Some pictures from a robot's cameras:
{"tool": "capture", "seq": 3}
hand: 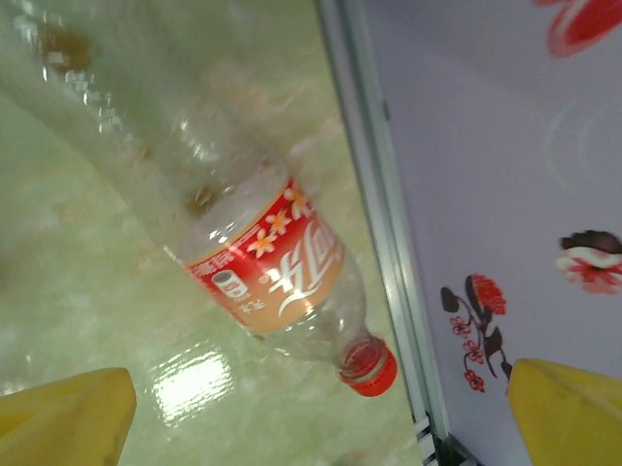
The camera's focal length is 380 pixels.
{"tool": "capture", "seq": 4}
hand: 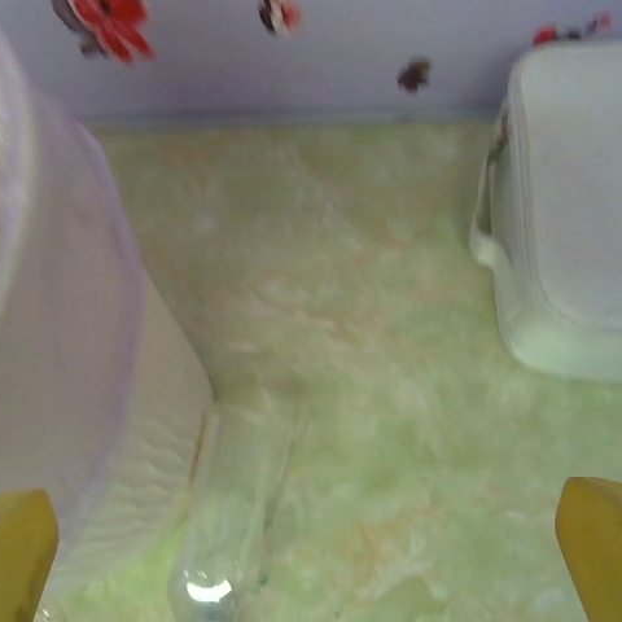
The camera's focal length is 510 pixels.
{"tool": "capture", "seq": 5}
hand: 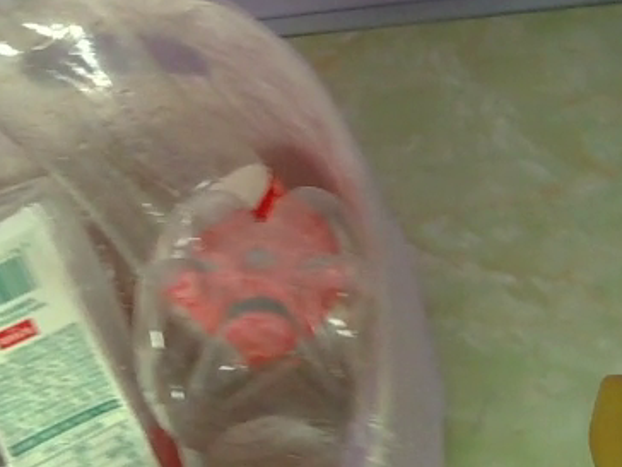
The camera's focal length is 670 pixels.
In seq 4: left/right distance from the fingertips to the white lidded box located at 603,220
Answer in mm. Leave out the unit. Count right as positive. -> +208
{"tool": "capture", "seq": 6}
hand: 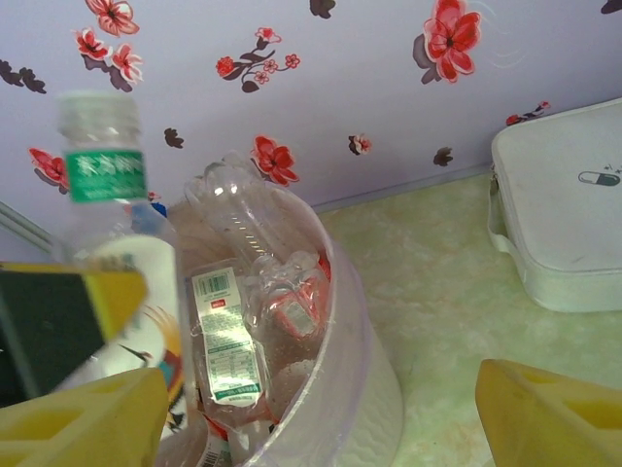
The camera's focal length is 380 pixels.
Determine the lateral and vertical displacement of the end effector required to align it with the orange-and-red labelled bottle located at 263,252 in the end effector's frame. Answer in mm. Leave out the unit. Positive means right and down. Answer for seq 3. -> [-21, -5]
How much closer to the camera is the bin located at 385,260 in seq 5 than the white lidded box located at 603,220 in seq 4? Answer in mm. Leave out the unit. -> 187
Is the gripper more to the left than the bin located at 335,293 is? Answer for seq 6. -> Yes
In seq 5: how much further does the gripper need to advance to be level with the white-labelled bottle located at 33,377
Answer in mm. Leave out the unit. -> 94
